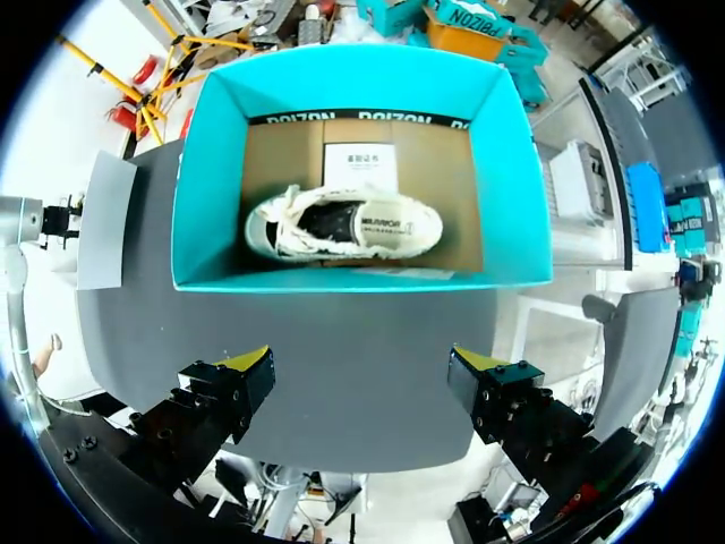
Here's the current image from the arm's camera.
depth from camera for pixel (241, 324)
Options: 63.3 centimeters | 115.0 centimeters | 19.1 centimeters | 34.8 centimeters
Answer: 34.8 centimeters
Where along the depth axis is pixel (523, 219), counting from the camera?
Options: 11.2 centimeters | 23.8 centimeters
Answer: 23.8 centimeters
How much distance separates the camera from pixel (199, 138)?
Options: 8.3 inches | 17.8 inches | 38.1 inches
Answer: 8.3 inches
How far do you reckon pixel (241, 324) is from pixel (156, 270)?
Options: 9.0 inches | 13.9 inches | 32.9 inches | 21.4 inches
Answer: 9.0 inches
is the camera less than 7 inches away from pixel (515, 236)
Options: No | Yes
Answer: No
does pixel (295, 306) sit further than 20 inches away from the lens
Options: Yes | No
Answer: No
